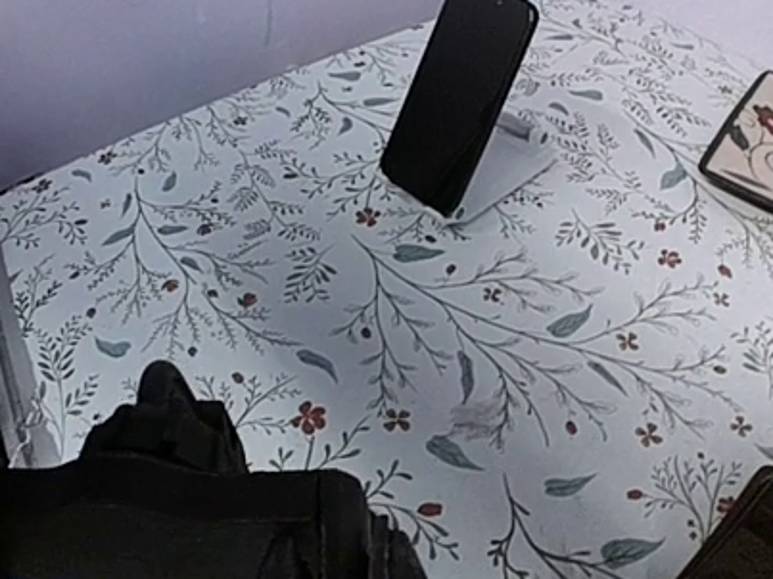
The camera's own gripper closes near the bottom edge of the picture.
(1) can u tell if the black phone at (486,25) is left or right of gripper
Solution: right
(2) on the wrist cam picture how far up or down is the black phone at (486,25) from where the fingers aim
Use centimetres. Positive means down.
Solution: -3.4
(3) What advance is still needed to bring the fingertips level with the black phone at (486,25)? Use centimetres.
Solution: 34.3
